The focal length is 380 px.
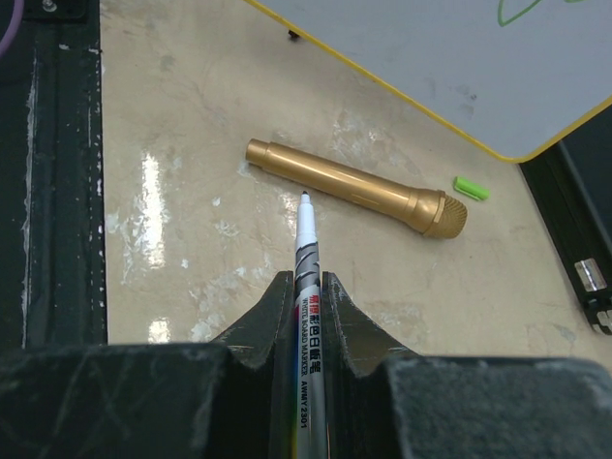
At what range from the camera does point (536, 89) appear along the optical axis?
0.31m

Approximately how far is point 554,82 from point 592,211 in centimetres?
15.7

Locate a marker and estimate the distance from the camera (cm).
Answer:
[305, 251], 15.1 cm

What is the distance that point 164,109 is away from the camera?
0.42 m

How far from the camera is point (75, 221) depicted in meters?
0.36

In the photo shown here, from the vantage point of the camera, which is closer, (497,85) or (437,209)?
(497,85)

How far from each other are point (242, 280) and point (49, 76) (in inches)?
11.82

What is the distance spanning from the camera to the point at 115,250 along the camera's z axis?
1.186 feet

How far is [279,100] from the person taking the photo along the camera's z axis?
0.44 metres

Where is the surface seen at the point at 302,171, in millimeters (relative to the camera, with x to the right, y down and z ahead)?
(-3, -58, 388)

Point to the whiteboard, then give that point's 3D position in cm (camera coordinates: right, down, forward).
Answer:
[431, 65], at (11.2, -14.6, 33.7)

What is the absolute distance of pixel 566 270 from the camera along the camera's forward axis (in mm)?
417

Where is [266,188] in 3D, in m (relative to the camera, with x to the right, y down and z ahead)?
(-0.041, -0.043, 0.404)

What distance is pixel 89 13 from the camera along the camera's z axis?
44.4 centimetres

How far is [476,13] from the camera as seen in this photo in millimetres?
290

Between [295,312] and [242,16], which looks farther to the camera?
[242,16]

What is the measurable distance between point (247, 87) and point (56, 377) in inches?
17.57

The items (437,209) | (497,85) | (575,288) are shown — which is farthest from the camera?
(575,288)

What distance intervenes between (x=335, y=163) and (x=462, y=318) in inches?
8.09
